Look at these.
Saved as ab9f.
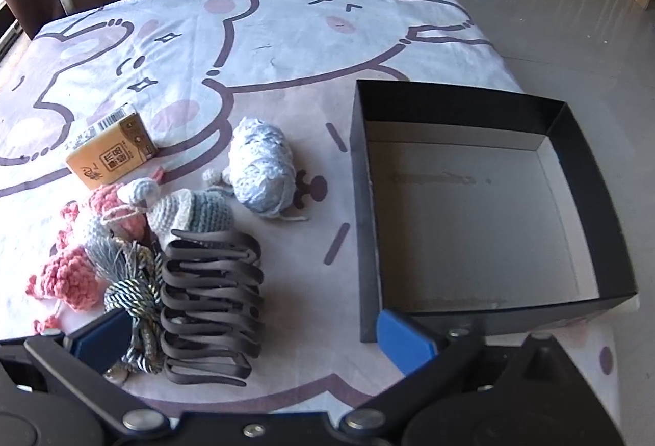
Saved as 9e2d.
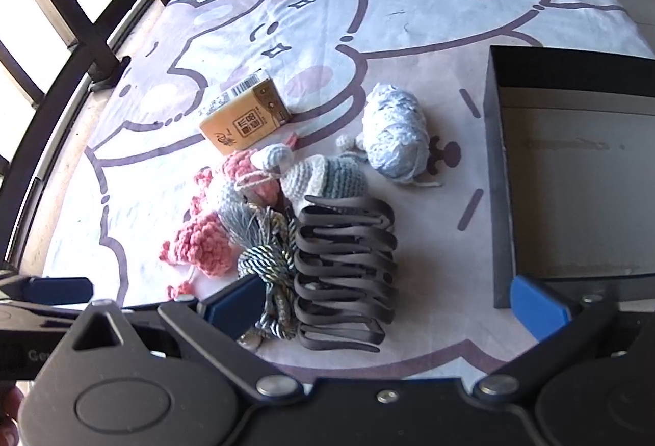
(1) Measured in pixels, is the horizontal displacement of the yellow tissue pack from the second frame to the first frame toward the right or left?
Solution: left
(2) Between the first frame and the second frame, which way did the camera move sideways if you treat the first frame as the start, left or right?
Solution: left
